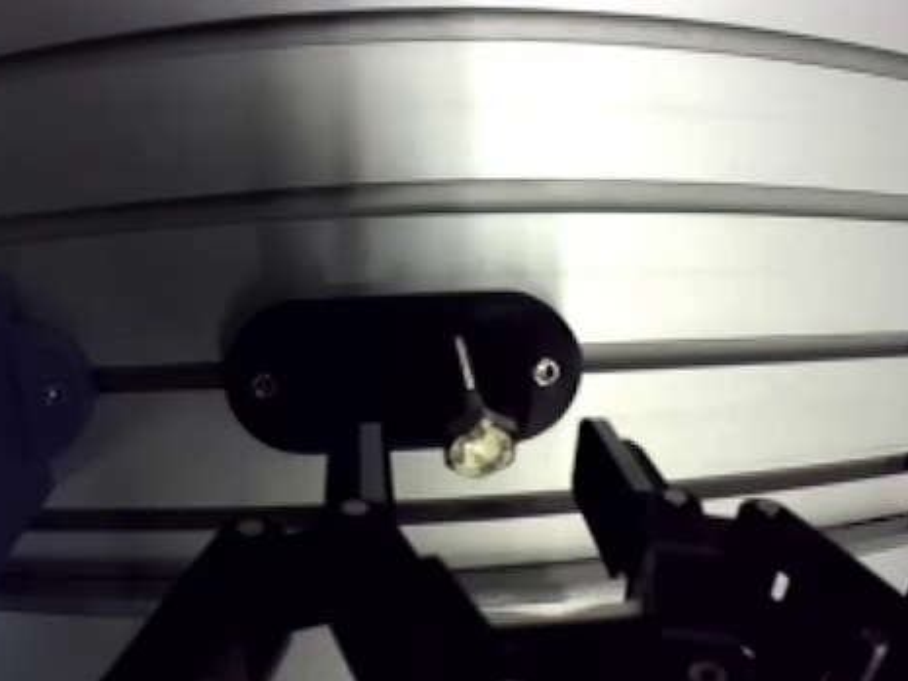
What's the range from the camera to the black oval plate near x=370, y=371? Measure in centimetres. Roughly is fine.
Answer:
Roughly 21 cm.
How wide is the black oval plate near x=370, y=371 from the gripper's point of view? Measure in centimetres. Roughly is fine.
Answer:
Roughly 4 cm.
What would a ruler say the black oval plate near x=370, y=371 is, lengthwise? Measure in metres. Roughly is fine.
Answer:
Roughly 0.10 m.
